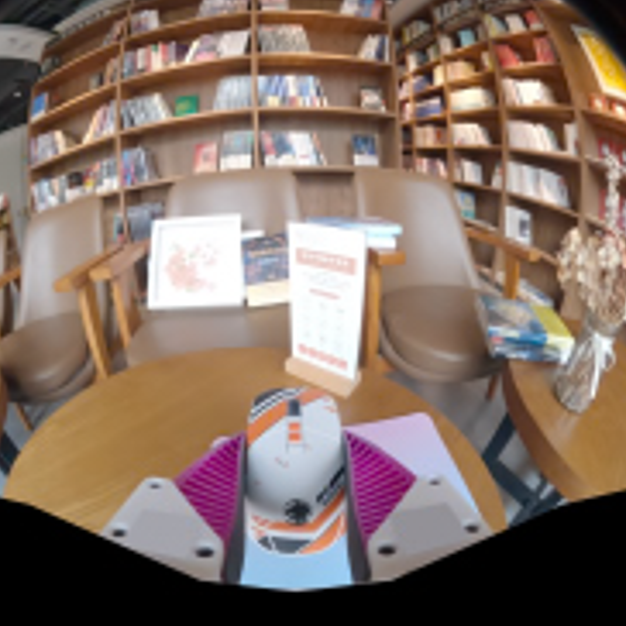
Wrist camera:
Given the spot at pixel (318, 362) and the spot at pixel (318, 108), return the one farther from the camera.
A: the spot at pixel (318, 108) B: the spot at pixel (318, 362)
A
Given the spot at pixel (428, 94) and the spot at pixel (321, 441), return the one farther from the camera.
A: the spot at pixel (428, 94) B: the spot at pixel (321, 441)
A
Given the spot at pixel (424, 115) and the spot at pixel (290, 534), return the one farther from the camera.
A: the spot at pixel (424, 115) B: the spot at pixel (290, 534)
A
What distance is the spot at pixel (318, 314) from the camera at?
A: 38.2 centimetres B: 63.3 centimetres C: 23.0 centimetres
A
